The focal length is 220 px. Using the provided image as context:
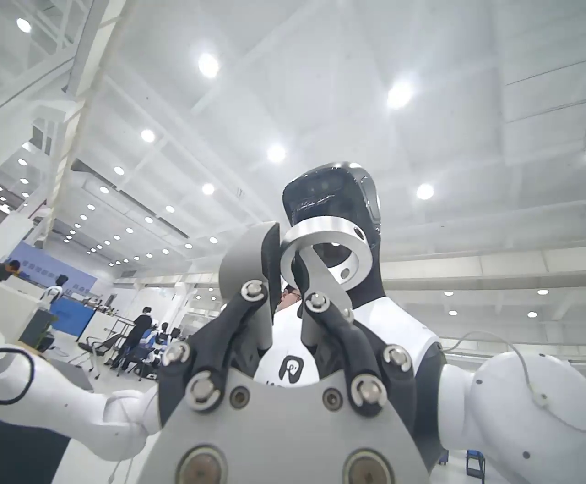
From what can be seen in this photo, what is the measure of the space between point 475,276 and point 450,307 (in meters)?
1.542

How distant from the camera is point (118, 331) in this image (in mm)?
4741

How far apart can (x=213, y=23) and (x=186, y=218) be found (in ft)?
16.912

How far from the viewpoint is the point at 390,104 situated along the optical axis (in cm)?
405.2

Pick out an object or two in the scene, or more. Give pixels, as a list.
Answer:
- ring (328,256)

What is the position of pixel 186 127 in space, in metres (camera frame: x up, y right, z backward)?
(2.754, -2.312, -5.019)

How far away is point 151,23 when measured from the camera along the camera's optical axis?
368.5 cm

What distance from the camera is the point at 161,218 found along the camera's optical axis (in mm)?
7458

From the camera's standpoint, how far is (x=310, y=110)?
438.6cm

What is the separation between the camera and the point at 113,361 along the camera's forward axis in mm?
4056

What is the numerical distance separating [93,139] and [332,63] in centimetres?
620.1

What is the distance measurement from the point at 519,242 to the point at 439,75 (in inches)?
193.86

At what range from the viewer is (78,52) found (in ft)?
11.558

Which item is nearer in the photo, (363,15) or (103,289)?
(363,15)

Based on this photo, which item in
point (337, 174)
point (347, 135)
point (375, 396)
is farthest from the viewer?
point (347, 135)

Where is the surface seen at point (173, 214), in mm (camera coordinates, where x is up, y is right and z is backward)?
(1011, -3710, -7182)

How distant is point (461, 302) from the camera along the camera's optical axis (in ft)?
20.925

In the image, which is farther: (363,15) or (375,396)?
(363,15)
